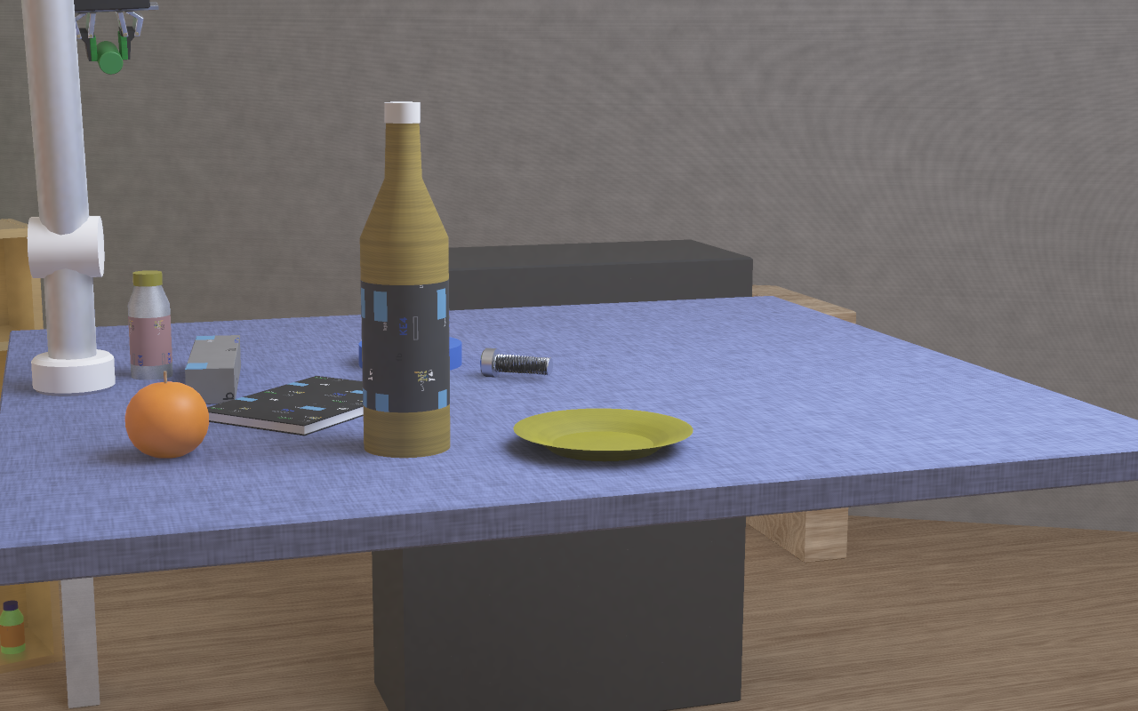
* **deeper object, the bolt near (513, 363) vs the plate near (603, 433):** the bolt
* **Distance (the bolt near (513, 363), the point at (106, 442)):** 0.45 m
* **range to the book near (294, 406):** 1.50 m
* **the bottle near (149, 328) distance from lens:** 1.65 m
